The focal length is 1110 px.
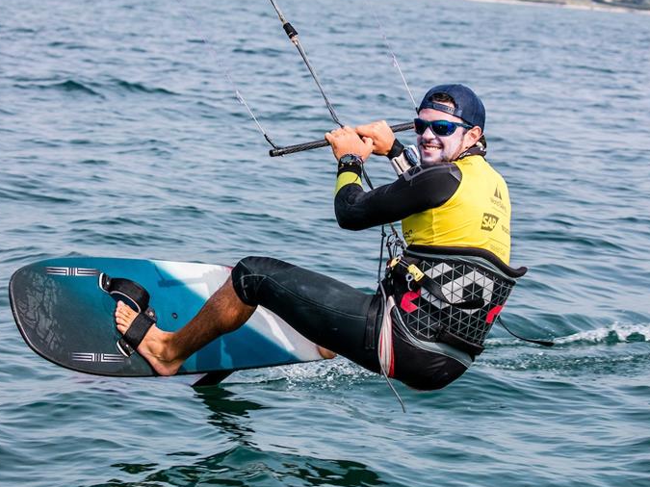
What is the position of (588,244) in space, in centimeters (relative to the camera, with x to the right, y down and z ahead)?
(331, 2, 1392)

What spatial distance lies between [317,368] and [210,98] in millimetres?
15604

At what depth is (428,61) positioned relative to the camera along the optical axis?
3662cm

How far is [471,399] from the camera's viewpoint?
8.47 m

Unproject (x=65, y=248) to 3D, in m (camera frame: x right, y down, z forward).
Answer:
(-2.72, 0.06, 11.68)

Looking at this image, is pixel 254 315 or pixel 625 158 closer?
pixel 254 315

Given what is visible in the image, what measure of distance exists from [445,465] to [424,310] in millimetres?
1482

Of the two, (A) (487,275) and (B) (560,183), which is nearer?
(A) (487,275)

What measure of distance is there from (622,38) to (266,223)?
2200 inches

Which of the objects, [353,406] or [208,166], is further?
[208,166]

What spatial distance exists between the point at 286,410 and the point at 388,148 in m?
2.40

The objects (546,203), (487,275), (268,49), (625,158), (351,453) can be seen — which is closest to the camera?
(487,275)

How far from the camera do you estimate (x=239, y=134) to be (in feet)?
65.4

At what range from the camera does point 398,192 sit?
589 cm

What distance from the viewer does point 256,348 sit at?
27.1ft

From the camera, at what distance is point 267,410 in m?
7.98

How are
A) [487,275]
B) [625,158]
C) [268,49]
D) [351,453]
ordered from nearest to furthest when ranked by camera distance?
[487,275] < [351,453] < [625,158] < [268,49]

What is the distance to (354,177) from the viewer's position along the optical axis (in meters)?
6.21

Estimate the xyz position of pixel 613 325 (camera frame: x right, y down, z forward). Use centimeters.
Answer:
(276, 79, 1058)

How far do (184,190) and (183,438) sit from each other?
8.01m

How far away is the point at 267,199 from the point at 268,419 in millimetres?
7453

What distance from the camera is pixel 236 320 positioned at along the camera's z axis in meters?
6.68

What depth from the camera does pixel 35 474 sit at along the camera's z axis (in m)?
6.76
